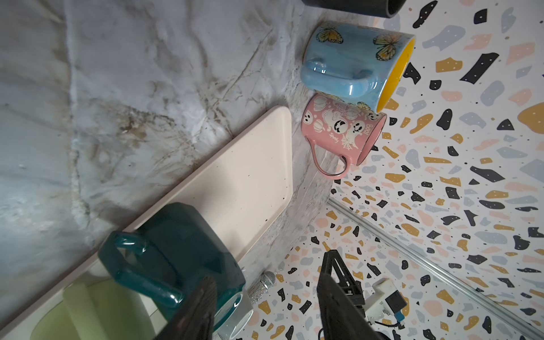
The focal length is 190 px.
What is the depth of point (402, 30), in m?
0.390
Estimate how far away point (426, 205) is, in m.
0.624
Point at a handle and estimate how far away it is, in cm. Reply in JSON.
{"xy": [127, 275], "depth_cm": 14.3}
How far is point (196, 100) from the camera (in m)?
0.182
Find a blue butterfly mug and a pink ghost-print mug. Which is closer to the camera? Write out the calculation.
Blue butterfly mug: pixel (356, 60), depth ≈ 22.2 cm
Pink ghost-print mug: pixel (340, 126), depth ≈ 30.4 cm
Comparison: 22.2 < 30.4
Closer: blue butterfly mug
